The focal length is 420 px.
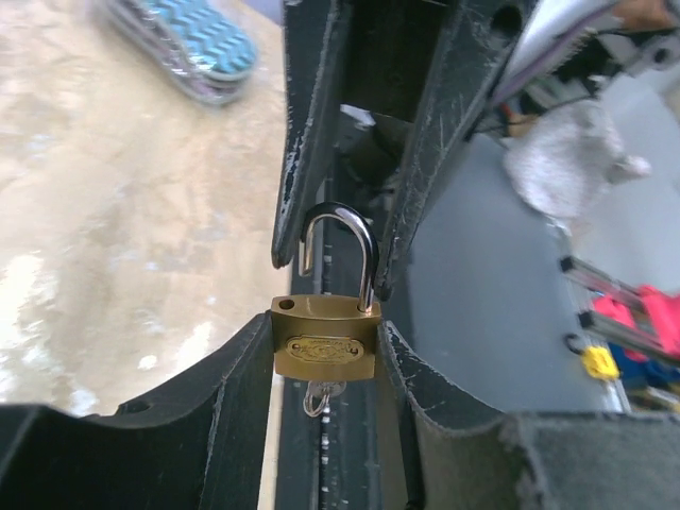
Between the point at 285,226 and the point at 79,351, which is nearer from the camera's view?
the point at 285,226

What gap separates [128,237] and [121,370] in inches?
4.19

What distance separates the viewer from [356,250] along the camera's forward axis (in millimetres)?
470

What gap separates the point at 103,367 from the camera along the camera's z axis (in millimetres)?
277

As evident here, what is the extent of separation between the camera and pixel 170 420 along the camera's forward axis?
6.2cm

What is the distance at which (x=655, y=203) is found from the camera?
7.371ft

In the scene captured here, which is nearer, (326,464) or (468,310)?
(326,464)

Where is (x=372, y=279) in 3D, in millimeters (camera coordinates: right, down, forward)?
(8, 7, 137)

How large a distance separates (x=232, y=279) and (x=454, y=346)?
0.275 metres

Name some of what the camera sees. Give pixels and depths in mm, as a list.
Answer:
- shackle (342,213): 126 mm
- padlock (324,349): 143 mm
- key (316,400): 167 mm

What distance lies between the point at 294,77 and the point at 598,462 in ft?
0.360

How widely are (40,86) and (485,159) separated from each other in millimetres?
699

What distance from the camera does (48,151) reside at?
1.059 feet

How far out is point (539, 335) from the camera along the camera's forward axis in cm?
62.0

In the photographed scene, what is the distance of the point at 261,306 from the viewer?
0.372 meters

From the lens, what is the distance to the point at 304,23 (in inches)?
4.31

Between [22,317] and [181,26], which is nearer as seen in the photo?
[22,317]

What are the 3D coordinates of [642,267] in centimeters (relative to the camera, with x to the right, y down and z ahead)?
(156.2, 4.7, 216.5)
